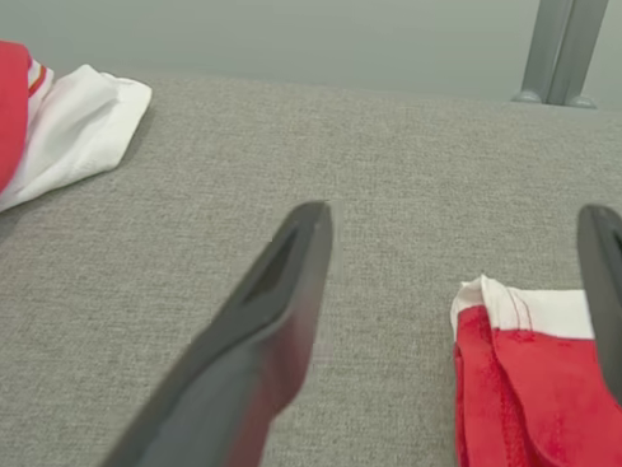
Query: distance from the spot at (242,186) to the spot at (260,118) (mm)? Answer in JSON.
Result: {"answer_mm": 75}
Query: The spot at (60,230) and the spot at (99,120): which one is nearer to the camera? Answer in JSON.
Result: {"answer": "spot at (60,230)"}
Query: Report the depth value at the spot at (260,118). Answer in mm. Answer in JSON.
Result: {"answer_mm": 372}
